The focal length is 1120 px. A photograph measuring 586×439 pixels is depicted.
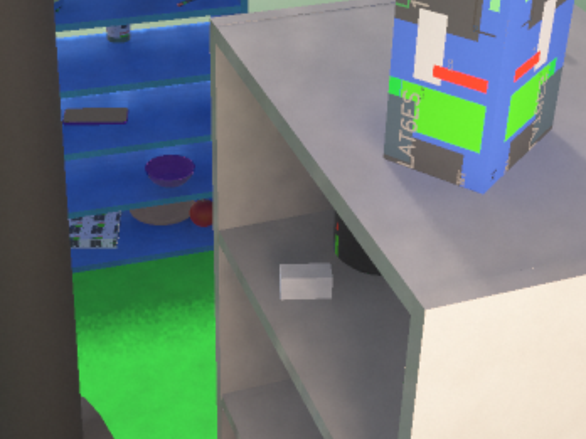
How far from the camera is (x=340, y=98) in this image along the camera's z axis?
0.71 metres

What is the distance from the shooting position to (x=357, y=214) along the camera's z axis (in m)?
0.60

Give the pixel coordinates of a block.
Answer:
(305, 281)

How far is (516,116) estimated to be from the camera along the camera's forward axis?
624 millimetres

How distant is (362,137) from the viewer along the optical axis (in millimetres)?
674

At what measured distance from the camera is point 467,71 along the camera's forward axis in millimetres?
592

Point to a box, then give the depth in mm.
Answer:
(484, 10), 570 mm

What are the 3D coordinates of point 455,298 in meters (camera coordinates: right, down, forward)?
(0.079, 0.038, 0.544)

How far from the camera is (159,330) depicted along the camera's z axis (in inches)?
105.26

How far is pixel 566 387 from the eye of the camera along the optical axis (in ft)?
1.99

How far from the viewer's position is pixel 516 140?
2.092 feet
